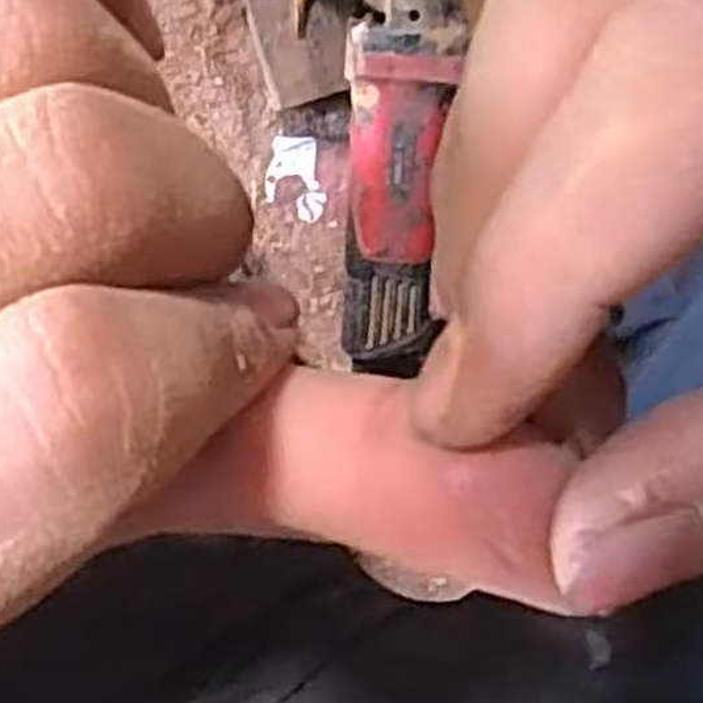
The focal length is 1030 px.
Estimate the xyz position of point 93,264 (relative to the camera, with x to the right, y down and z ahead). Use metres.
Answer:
(-0.023, -0.008, 0.090)

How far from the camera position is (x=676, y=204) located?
0.091 m

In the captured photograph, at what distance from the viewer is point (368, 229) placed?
623 millimetres

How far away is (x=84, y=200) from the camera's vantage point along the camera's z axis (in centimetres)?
8.7

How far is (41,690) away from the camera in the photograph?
0.401 meters

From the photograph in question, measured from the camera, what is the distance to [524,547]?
111mm

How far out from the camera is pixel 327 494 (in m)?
0.113

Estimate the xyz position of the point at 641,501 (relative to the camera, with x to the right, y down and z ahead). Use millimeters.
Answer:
(28, 14, 106)

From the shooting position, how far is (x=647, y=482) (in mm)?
107

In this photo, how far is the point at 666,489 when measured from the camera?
10.7 centimetres

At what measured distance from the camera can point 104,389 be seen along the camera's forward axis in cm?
8.3
